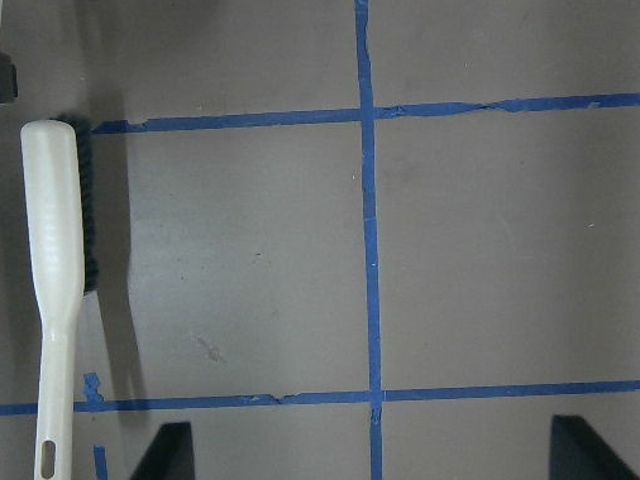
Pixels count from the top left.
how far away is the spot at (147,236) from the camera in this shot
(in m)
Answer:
0.486m
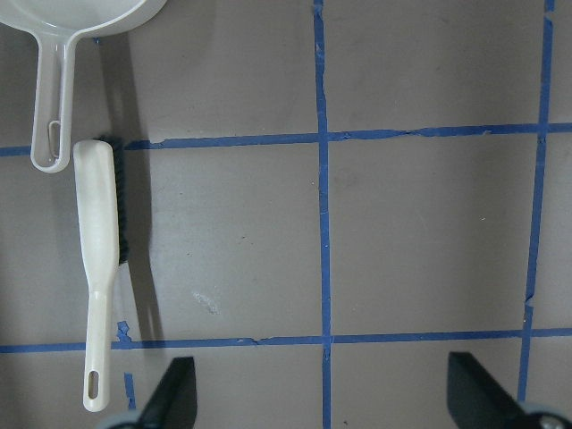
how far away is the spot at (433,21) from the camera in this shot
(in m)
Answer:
0.429m
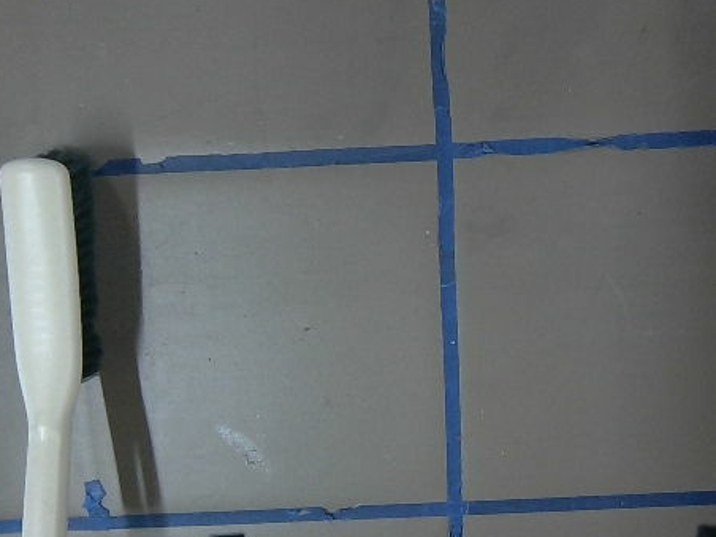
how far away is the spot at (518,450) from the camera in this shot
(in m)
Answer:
0.485m
